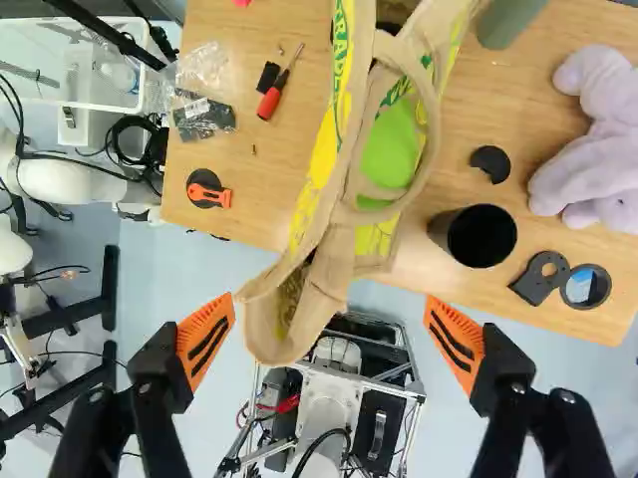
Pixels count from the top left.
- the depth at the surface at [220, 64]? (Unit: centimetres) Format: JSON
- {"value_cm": 51.1}
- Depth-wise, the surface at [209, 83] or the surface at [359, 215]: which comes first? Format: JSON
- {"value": "surface at [359, 215]"}
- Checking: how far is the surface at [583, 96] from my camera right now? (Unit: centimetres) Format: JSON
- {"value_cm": 36.5}
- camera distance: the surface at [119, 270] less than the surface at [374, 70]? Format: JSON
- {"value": false}
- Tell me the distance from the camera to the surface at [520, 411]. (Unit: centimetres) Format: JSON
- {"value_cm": 6.8}
